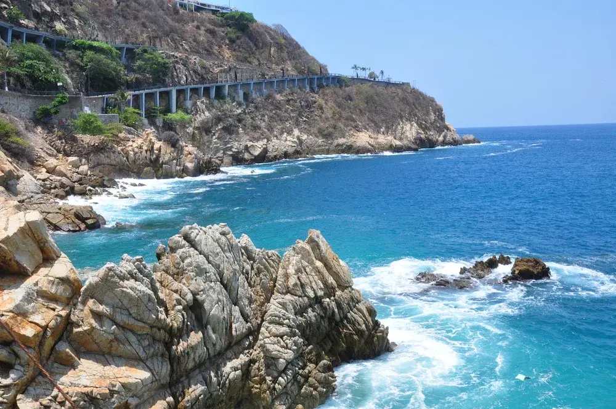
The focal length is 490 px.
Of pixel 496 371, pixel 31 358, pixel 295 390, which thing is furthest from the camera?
pixel 496 371

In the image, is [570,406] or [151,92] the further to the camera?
[151,92]

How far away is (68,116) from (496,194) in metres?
51.8

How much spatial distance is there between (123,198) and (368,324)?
120 ft

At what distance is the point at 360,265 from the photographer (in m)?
31.8

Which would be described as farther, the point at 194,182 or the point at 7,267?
the point at 194,182

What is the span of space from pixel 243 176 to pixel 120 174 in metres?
18.4

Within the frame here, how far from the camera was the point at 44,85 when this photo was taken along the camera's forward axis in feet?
191

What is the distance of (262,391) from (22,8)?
79.0 meters

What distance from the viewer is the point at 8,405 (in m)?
10.8

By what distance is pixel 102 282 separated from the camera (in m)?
13.0

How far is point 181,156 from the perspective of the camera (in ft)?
223

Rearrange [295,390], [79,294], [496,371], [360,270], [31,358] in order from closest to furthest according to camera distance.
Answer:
[31,358] < [79,294] < [295,390] < [496,371] < [360,270]

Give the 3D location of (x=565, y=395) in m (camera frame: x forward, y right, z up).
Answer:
(18.16, 9.59, -7.13)

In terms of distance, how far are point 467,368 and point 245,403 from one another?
960 cm

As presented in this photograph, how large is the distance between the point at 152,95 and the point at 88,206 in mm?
41873

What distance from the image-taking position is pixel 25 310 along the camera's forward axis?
38.7 ft

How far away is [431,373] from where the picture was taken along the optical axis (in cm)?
1956

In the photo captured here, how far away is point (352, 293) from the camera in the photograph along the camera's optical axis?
802 inches

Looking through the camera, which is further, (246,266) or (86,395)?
(246,266)

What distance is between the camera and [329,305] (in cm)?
1922

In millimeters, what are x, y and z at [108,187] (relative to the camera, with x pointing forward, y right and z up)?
(52188, -21414, 1815)

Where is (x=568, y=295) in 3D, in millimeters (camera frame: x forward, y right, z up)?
(27047, 14450, -5079)
